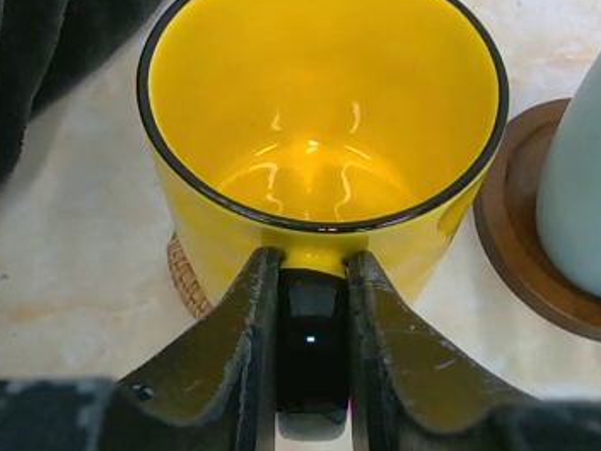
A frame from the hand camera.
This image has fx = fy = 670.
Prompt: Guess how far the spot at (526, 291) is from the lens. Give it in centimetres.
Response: I'd estimate 25.4 cm.

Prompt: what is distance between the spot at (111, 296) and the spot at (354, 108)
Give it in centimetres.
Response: I get 11.8 cm.

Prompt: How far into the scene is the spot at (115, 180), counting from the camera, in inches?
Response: 10.9 in from the camera.

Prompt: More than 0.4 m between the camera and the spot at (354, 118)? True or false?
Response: false

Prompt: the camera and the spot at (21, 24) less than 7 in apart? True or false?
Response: false

